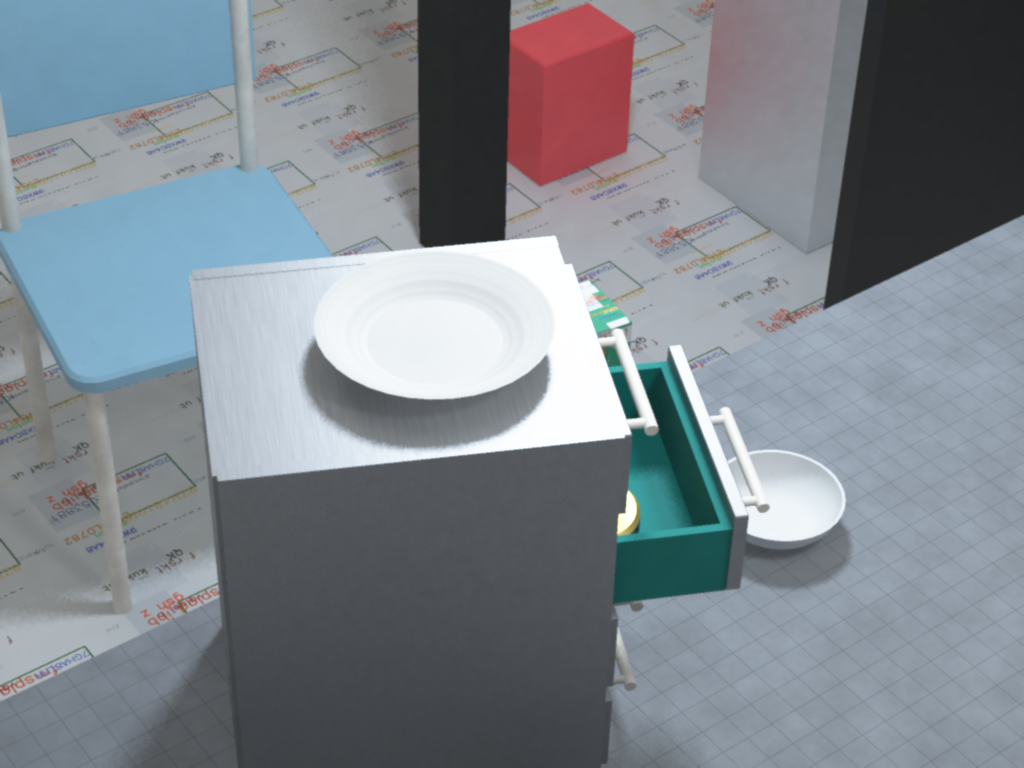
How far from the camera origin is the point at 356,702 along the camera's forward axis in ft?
5.68

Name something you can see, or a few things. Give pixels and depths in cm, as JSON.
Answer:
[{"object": "bowl", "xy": [791, 499], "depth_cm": 215.9}]

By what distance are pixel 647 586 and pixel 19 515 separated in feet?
6.05

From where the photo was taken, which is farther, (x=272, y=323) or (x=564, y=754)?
(x=564, y=754)

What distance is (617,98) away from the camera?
4090 mm

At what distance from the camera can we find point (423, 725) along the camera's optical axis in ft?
5.79

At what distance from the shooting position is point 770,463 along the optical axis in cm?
216.7

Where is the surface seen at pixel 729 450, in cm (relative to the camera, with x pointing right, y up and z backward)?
(22.9, -7.0, -222.2)

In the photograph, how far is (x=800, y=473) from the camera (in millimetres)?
2162

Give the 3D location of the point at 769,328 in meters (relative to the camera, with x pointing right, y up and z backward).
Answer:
(0.458, 0.099, -3.765)

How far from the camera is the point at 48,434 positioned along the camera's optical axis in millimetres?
3415

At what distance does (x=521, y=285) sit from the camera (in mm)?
1711

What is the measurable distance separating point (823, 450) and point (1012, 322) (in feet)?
1.08

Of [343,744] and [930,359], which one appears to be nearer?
[343,744]

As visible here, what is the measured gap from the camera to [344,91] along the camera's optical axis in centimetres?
434.7

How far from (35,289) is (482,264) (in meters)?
1.48

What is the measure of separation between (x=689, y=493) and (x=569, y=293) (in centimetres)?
21.4

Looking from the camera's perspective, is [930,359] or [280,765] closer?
[280,765]
